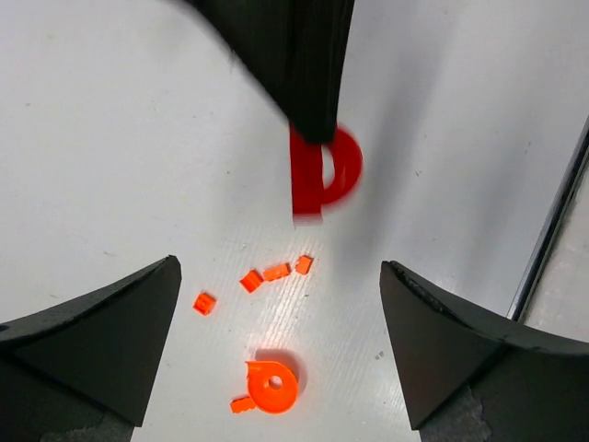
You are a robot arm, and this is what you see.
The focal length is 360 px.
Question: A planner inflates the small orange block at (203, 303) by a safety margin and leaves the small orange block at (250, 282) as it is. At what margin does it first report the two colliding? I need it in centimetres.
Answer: 3.4 cm

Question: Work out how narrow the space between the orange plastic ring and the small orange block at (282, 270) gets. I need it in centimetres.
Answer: 7.3 cm

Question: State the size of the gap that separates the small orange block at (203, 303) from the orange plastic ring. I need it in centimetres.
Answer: 6.0 cm

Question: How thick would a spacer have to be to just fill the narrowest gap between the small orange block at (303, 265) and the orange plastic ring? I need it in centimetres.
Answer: 8.2 cm

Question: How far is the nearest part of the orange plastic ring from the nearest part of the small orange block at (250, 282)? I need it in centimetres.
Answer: 6.3 cm

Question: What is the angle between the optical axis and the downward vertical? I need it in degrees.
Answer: 13 degrees

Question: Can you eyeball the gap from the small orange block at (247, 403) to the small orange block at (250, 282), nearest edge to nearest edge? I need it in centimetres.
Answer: 10.1 cm

